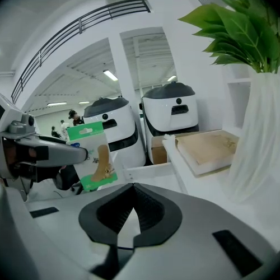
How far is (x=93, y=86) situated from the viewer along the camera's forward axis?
3312mm

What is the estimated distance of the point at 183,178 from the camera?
0.189 metres

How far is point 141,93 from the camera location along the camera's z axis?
427.3 centimetres

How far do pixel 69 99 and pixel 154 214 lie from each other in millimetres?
5319

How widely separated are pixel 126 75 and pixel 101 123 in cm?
146.5

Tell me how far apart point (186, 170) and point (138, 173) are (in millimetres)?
281

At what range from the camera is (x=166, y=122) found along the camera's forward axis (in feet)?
2.396

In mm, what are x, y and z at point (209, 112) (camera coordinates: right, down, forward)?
(702, -279, 697)

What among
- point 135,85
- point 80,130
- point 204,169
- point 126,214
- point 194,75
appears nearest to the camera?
point 126,214

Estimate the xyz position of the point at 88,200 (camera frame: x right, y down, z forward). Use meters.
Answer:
(-0.046, 0.054, 0.059)

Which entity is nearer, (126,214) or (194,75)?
(126,214)

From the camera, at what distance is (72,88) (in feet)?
8.667

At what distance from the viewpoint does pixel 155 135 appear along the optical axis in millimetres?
823

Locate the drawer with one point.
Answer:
(150, 171)

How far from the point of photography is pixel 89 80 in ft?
8.694

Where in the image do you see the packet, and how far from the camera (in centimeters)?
(92, 157), 13.7 centimeters

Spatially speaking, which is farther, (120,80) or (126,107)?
(120,80)

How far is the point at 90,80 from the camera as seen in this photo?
270.9 cm

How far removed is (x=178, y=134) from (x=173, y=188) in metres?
0.382
